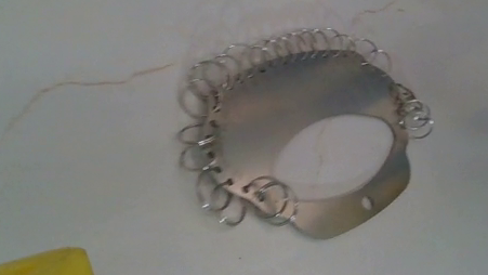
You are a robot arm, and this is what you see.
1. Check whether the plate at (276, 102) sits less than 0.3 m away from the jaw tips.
yes
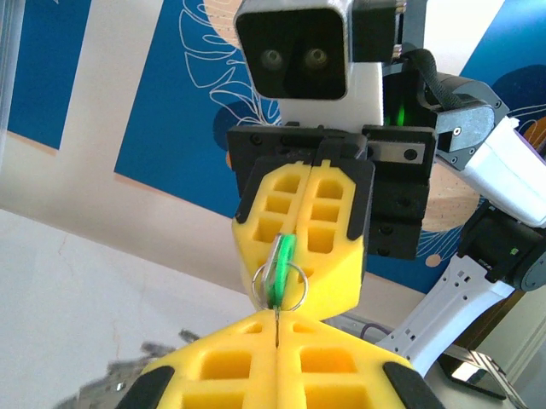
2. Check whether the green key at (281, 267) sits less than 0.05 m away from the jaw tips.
yes
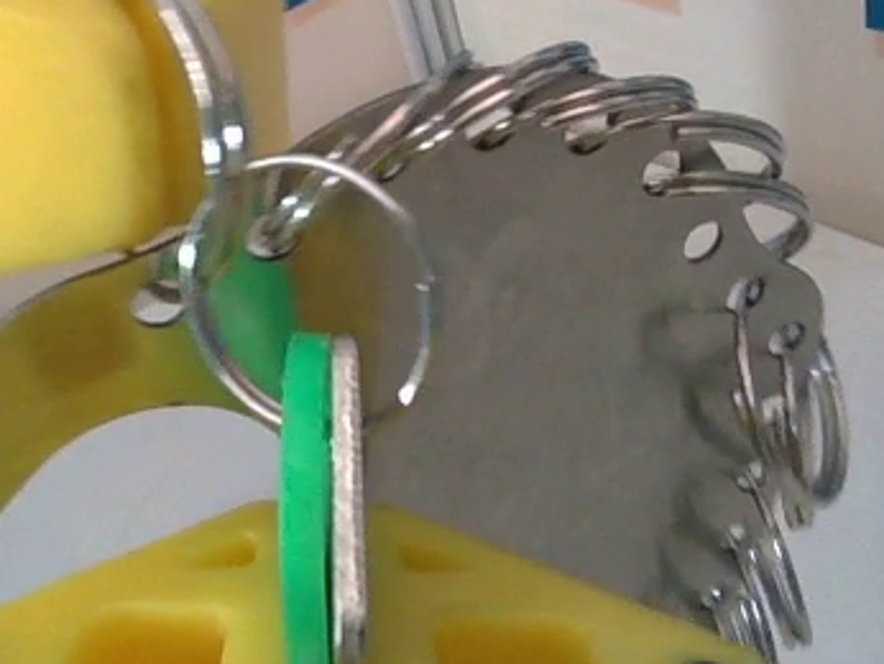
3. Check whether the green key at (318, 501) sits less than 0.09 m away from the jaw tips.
yes
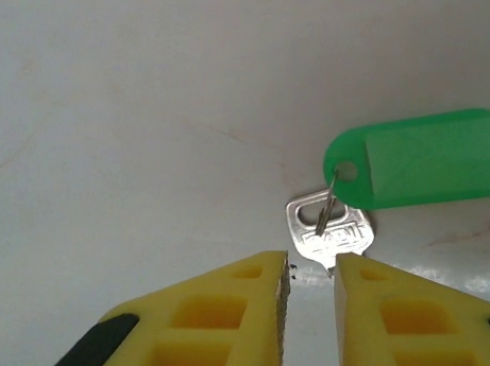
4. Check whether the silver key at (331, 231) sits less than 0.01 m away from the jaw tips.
no
